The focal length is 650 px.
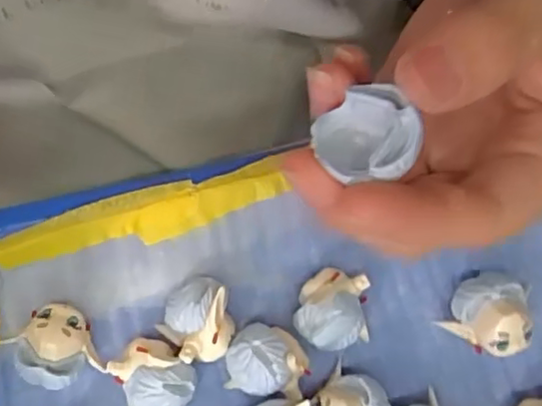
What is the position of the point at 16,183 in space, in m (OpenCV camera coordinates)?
(-0.150, -0.012, 0.368)

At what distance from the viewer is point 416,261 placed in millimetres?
255

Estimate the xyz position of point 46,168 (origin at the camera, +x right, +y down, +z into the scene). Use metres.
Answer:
(-0.131, -0.020, 0.364)

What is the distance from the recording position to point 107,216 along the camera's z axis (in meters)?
0.221

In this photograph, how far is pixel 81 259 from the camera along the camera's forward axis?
0.745ft

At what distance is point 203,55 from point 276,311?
0.148m

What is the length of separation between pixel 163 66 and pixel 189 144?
0.042 meters

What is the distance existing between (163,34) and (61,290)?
0.148 m

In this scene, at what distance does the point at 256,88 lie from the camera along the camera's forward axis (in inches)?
13.30

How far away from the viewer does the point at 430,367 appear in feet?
0.791

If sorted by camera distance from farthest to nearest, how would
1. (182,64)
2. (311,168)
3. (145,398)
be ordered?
(182,64) > (145,398) > (311,168)

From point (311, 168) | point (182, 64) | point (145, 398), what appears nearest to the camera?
point (311, 168)

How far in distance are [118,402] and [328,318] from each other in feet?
0.266

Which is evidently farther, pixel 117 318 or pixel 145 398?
pixel 117 318

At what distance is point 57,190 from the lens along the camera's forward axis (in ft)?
1.210

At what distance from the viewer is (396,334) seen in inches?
9.64

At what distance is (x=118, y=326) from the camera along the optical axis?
0.233 m

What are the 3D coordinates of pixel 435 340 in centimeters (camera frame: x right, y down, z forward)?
(6.0, 5.0, 24.5)

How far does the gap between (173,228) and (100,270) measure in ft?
0.104

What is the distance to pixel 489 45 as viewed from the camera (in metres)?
0.150

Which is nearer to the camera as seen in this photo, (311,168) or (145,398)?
(311,168)

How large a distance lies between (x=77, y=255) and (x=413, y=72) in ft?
0.453
